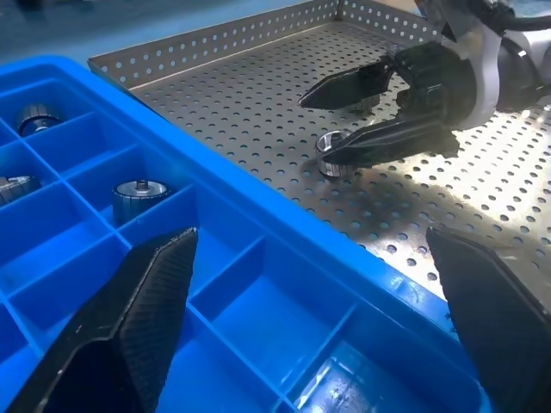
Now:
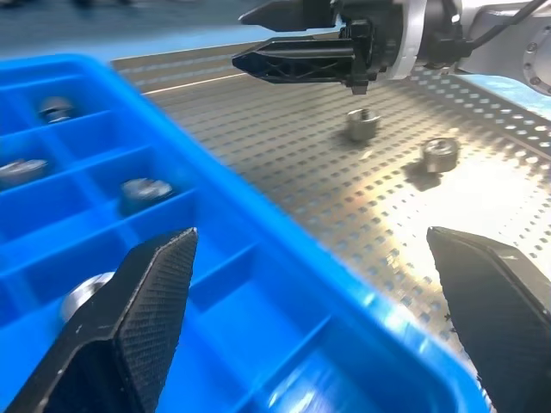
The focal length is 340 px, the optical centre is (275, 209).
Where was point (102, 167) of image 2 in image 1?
[91, 174]
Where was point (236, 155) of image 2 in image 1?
[232, 143]
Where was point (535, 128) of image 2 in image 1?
hidden
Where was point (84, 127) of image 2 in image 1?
[67, 134]
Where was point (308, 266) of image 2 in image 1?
[325, 255]
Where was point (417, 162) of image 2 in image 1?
hidden
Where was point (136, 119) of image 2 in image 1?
[120, 117]
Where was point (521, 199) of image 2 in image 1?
[538, 152]
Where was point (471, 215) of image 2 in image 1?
[488, 176]
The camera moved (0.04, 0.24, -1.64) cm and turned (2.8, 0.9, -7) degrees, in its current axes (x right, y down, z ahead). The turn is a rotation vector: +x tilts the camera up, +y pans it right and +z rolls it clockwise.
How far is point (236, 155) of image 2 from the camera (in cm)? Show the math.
Same point in image 1: (232, 143)
Lens distortion: small
Corrected for the turn = (232, 143) rotated by (-2.8, -0.9, 7) degrees = (234, 155)
Parallax in x = 234 - 236 = -2 px, too small to triangulate
Depth by eye ≈ 32.9 cm
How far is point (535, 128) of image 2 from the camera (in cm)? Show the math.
Same point in image 1: hidden, so can't triangulate
Depth by eye ≈ 44.1 cm
